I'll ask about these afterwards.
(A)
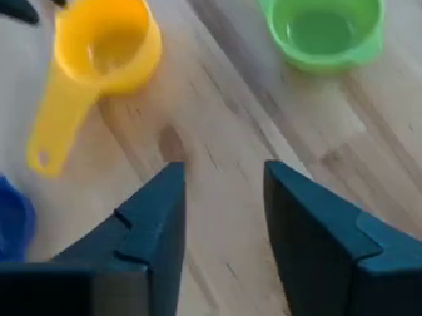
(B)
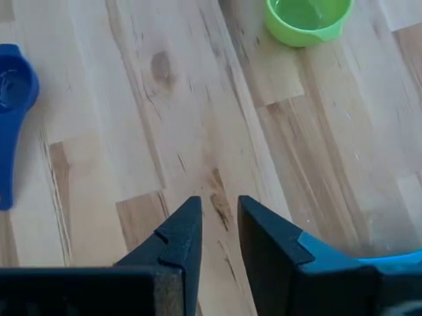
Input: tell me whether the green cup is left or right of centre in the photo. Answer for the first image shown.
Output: right
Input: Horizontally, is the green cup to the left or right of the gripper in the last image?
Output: right
